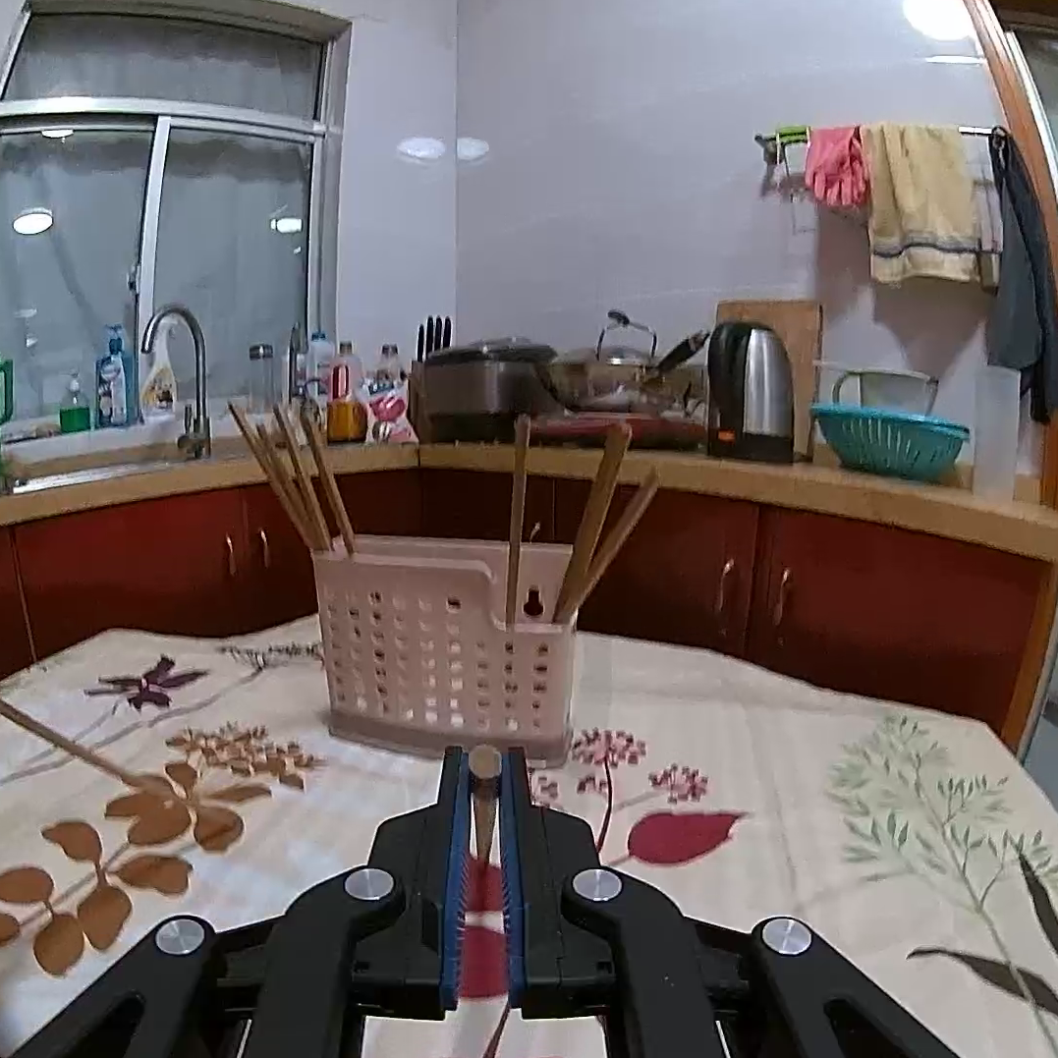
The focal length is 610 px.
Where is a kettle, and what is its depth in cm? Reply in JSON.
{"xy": [749, 361], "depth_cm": 80.4}
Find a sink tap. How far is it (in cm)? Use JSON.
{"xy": [197, 428], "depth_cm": 126.7}
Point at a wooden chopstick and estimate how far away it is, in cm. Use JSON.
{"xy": [618, 437], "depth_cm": 30.7}
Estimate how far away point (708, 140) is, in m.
1.047
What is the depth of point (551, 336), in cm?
156.4
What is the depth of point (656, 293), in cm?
129.4
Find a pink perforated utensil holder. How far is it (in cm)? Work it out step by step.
Position in the image: (426, 668)
Opposite edges: (436, 755), (448, 541)
Apparent size = sqrt((448 - 436)^2 + (755 - 541)^2) = 214 px
Physical size ≈ 15.7 cm
Distance from the camera = focal length * physical size / apparent size = 610 * 15.7 / 214 = 44.8 cm
